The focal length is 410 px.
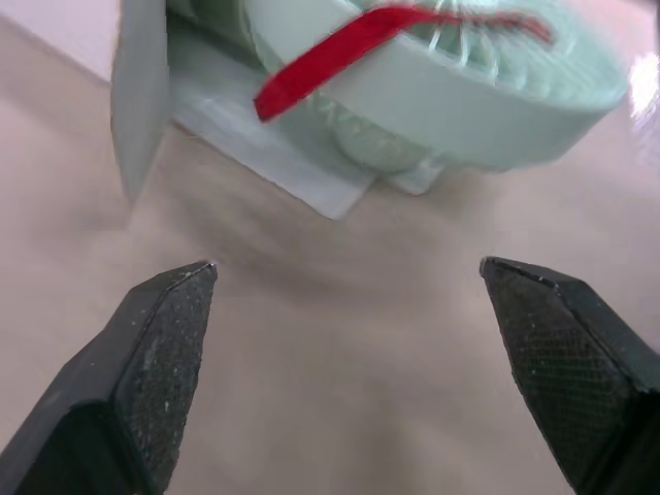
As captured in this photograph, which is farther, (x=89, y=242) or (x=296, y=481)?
(x=89, y=242)

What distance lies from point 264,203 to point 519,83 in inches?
3.66

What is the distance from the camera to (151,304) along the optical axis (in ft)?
0.229

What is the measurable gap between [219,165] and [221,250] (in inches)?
1.62

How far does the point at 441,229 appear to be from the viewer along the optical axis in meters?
0.171

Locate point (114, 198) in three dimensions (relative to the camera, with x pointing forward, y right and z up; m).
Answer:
(0.137, -0.072, 0.015)

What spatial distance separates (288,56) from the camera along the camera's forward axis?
0.374 feet

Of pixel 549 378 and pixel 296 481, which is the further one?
pixel 296 481

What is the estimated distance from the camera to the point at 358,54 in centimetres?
9.7

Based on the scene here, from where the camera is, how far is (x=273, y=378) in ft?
0.366

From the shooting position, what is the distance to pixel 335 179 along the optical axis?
0.564 feet

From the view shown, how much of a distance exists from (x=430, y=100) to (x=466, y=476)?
101mm

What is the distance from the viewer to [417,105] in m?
0.109

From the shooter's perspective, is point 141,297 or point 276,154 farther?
point 276,154

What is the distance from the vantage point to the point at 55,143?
0.472 feet

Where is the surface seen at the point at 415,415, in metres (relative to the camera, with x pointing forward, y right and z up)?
(0.116, 0.025, -0.049)

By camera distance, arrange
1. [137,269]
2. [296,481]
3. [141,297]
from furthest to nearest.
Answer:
[137,269] > [296,481] > [141,297]

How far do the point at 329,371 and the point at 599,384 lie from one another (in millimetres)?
73

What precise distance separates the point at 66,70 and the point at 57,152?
50mm

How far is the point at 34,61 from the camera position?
167 mm

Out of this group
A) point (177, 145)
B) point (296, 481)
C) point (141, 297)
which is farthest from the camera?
point (177, 145)

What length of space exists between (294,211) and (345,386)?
6.8cm

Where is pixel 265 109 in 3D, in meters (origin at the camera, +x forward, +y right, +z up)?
(0.108, -0.017, 0.036)
